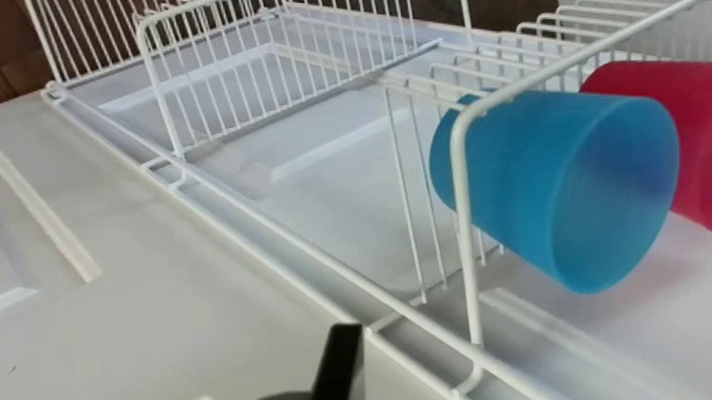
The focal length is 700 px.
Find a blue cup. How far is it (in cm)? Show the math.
Location: (572, 153)
Edge pixels: (564, 285), (576, 93)
Size in the image = sqrt((576 - 564)^2 + (285 - 93)^2) = 192 px
True size ≈ 7.6 cm
Depth = focal length * true size / size in the image = 700 * 7.6 / 192 = 27.7 cm
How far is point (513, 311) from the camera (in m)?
0.34
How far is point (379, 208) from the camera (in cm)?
45.2
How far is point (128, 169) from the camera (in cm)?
59.5
